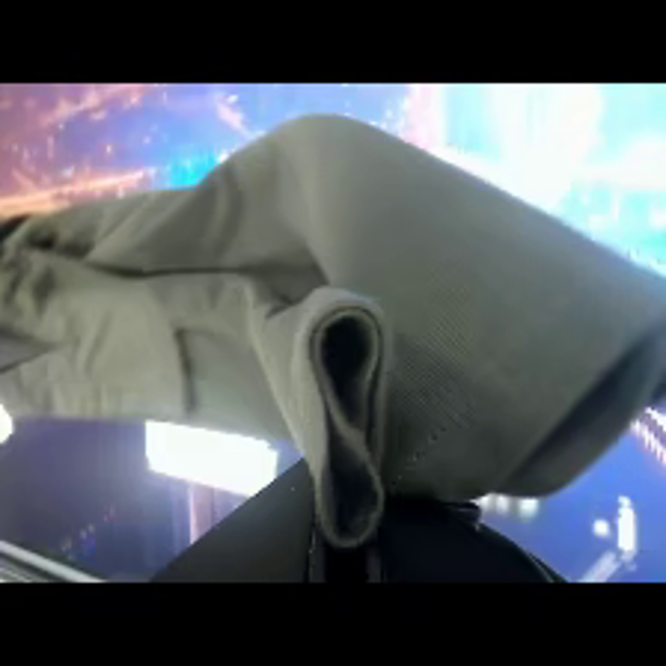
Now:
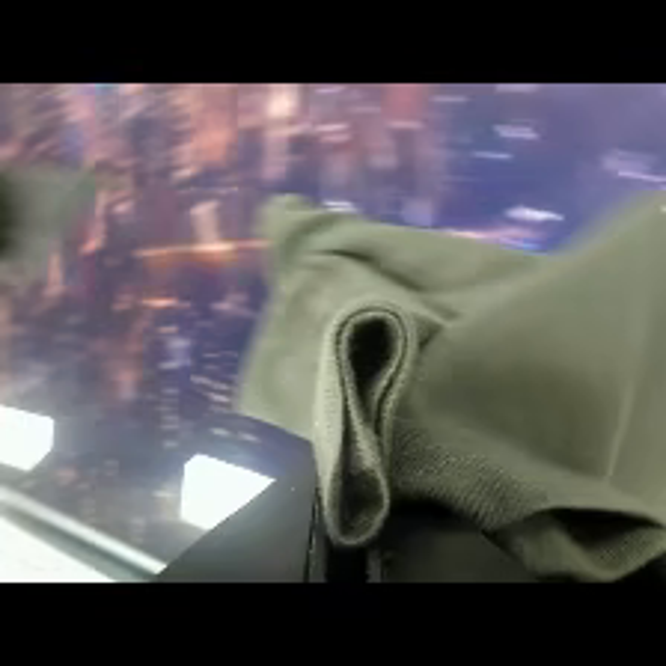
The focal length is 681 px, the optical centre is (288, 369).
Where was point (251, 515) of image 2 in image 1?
on the gripper
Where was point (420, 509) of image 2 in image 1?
on the gripper
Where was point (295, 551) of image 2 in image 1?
on the gripper
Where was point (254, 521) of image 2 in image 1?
on the gripper
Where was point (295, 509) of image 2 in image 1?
on the gripper
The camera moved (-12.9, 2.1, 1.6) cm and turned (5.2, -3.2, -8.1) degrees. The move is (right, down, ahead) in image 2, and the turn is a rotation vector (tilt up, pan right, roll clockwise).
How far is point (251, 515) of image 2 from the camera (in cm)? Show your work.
Same point in image 1: it moves with the camera, so can't triangulate
Depth ≈ 12.5 cm
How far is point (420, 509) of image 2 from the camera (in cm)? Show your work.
Same point in image 1: it moves with the camera, so can't triangulate
Depth ≈ 12.7 cm
